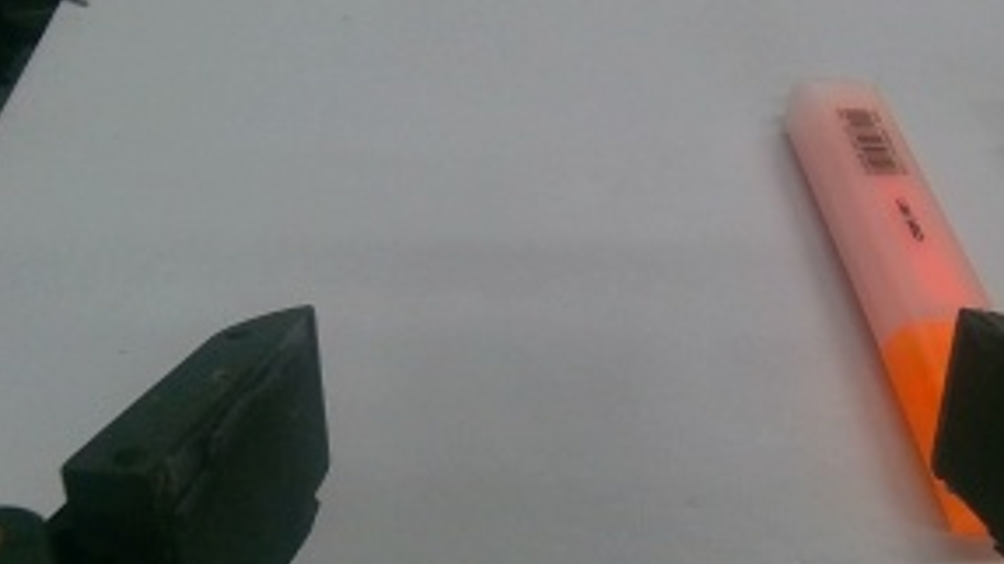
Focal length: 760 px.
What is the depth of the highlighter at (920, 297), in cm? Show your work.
Physical size ≈ 2.3 cm
Edges: (869, 318), (972, 276)
Apparent size = √((972 - 869)² + (318 - 276)²) = 111 px
Distance = focal length × physical size / apparent size = 760 × 2.3 / 111 = 15.7 cm
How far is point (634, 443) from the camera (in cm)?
14.8
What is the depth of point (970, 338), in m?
0.091
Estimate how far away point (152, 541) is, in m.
0.063
